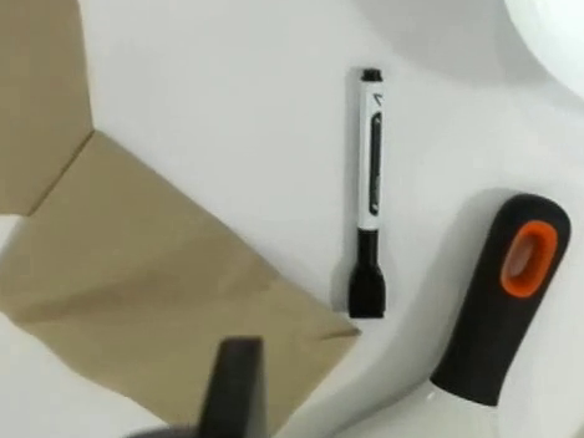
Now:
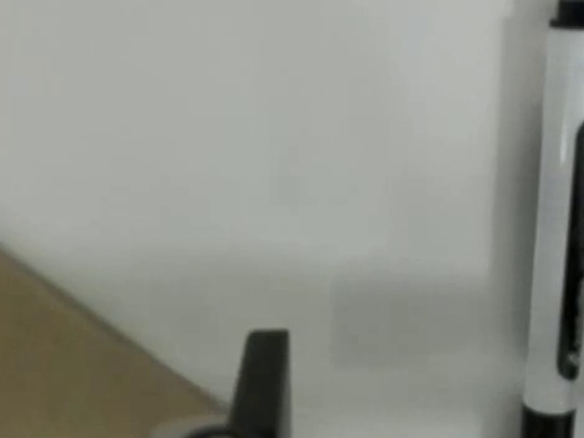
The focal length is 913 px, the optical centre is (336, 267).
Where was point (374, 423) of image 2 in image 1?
[297, 238]
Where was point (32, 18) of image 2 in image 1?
[163, 73]
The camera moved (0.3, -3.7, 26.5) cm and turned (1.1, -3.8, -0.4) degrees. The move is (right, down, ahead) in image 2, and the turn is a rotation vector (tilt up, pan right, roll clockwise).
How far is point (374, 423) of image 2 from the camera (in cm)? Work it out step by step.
In image 1: (297, 238)
Lens distortion: small
Corrected for the turn = (297, 238) rotated by (-1.1, 3.8, 0.4) degrees = (358, 255)
Disparity in y = 255 − 423 = -168 px
Pixels from centre = 255 − 267 = -12 px
Depth = (focal length × move down − pixels from centre × move ahead) / disparity = (913 × (-3.7) − (-12) × 26.5) / (-168) = (-3378.1 − (-318)) / (-168) = -3060.1 / (-168) = 18.2 cm
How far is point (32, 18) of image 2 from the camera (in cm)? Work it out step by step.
In image 1: (163, 73)
Lens distortion: small
Corrected for the turn = (163, 73) rotated by (-1.1, 3.8, 0.4) degrees = (227, 92)
Disparity in x = 227 − 32 = 195 px
Pixels from centre = 227 − 336 = -109 px
Depth = (focal length × move right − pixels from centre × move ahead) / disparity = (913 × 0.3 − (-109) × 26.5) / 195 = (273.9 − (-2888.5)) / 195 = 3162.4 / 195 = 16.2 cm
